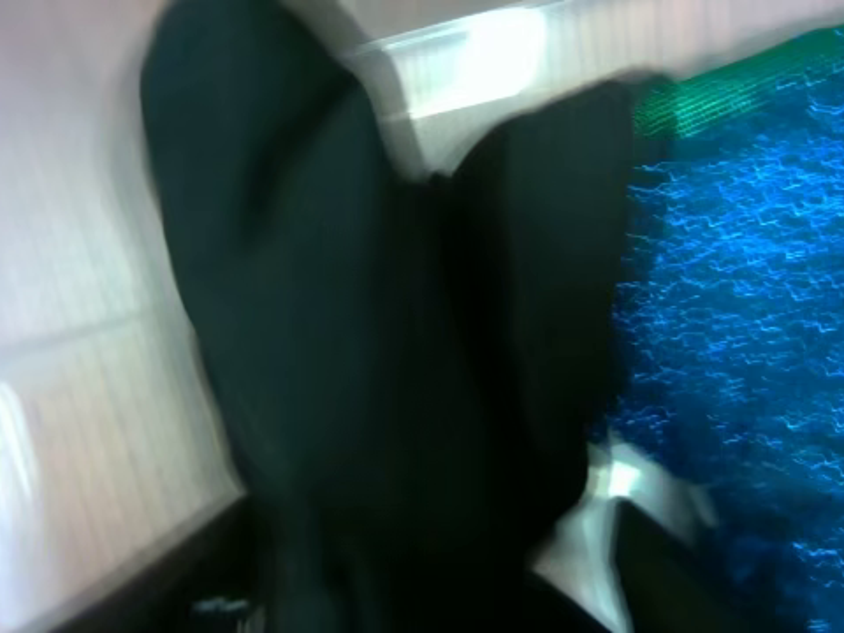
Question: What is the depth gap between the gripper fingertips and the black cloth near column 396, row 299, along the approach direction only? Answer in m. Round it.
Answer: 0.10 metres

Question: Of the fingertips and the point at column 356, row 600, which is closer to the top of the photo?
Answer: The fingertips

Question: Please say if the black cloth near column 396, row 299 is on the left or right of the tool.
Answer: Left

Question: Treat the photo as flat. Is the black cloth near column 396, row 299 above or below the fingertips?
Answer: Above

